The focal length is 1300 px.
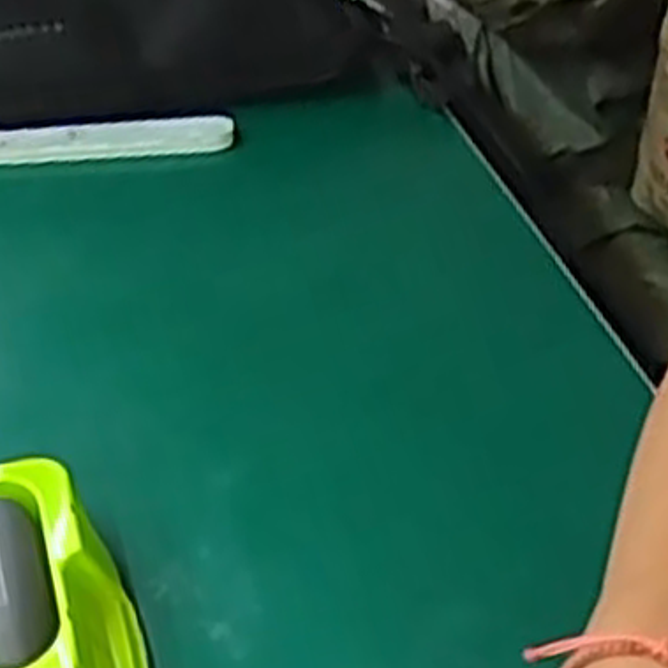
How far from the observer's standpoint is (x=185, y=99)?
61.7 cm

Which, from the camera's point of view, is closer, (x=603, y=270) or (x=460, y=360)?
(x=460, y=360)

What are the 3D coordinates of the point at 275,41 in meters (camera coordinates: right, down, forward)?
(-0.028, -0.135, 0.613)

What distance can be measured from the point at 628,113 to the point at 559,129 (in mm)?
85

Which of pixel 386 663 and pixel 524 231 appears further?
pixel 524 231

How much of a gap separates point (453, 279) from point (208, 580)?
182 millimetres

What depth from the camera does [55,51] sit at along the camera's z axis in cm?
61.0

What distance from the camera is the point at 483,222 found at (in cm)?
54.7

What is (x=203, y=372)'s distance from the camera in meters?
0.474

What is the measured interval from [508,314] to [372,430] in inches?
3.11

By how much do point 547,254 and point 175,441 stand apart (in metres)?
0.171

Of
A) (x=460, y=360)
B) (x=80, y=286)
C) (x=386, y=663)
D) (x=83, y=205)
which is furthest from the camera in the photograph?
(x=83, y=205)

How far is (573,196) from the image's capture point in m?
1.606

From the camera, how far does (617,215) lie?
1.657 m

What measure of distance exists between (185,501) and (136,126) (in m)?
0.247

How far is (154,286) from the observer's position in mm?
520

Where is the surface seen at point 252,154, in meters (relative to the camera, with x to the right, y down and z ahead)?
(-0.037, -0.081, 0.597)

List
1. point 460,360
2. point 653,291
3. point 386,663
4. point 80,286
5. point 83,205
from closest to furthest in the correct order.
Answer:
point 386,663 < point 460,360 < point 80,286 < point 83,205 < point 653,291

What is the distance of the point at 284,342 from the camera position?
49.4cm

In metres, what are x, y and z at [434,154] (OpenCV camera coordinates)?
(0.045, -0.081, 0.605)

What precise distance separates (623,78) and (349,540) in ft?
4.228

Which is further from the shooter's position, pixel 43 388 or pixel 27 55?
pixel 27 55

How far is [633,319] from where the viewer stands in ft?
4.566
